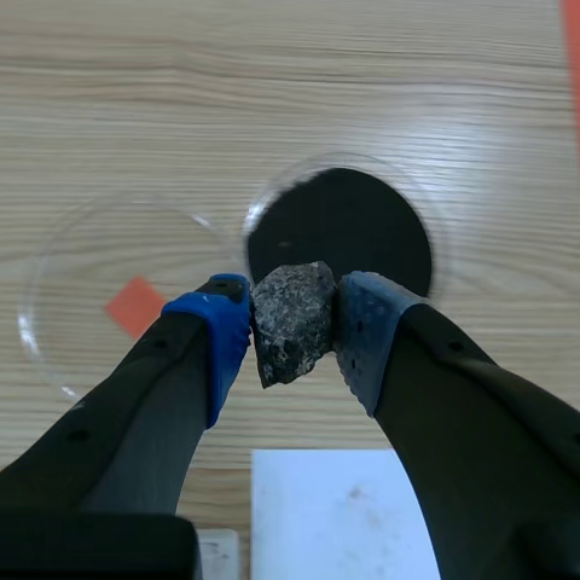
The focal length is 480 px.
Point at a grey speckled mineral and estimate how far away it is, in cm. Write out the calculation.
Location: (288, 312)
Edge pixels: (253, 328), (332, 320)
Span in the image = √((332 - 253)² + (328 - 320)²) = 79 px
True span ≈ 2.3 cm
Distance from the camera = focal length × true span / span in the image = 480 × 2.3 / 79 = 14.0 cm
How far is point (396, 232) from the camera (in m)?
0.216
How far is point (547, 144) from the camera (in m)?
0.236
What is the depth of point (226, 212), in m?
0.216
